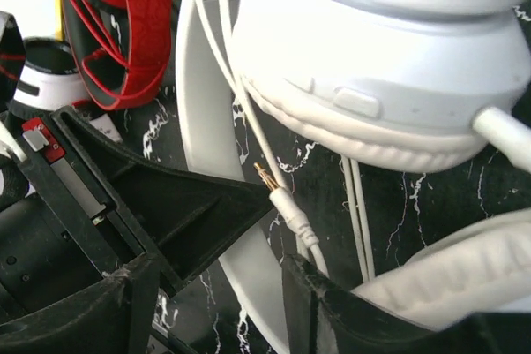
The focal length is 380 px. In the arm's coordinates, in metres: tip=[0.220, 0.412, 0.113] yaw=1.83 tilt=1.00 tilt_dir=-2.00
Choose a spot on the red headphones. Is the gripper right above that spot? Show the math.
Red headphones: pixel (130, 57)
Spot straight below the gripper: (357, 213)
Gap right in the image ≈ -0.152 m
Gap up in the image ≈ 0.086 m
Image right, in the arm's axes = (cos(yaw), sin(yaw)) = (cos(1.83), sin(1.83)) = (-0.256, 0.967)
Image up, in the arm's axes = (-sin(yaw), cos(yaw)) = (-0.967, -0.256)
Move = gap right × image right + gap up × image up = -0.152 × (-0.256, 0.967) + 0.086 × (-0.967, -0.256) = (-0.044, -0.169) m
Goal = tip + move = (0.220, 0.412) + (-0.044, -0.169) = (0.176, 0.243) m
Distance to move = √((-0.044)² + (-0.169)²) = 0.175 m
Lined up (within 0.02 m)? 0.175 ≥ 0.02, so no
